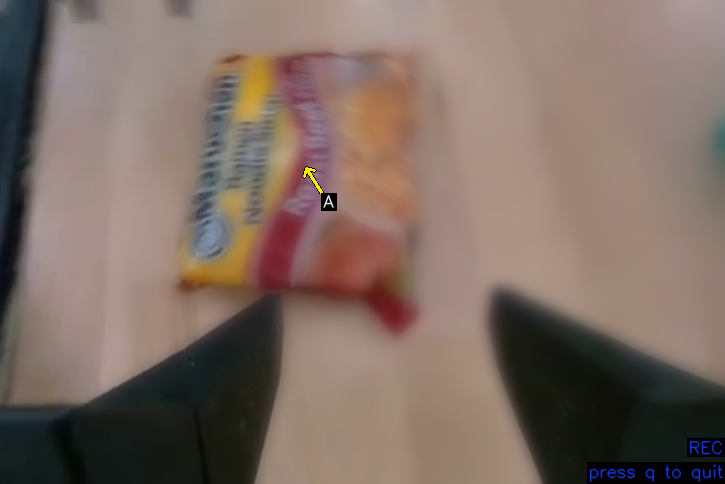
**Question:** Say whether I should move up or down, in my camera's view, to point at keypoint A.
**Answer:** Up

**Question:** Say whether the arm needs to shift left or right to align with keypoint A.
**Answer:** Left

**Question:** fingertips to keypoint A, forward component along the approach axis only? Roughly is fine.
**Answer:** Around 10cm

